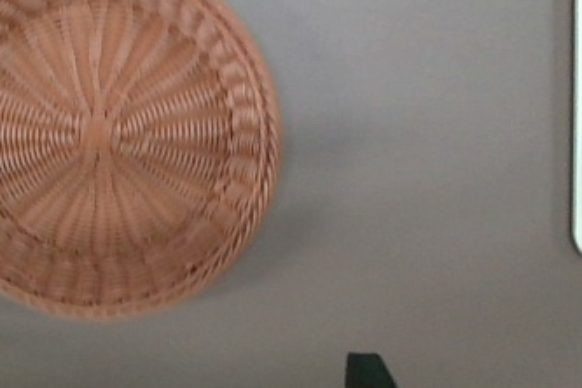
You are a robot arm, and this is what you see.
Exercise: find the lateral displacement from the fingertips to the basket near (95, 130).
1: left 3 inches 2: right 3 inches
1
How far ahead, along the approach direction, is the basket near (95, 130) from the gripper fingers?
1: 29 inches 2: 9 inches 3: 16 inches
3
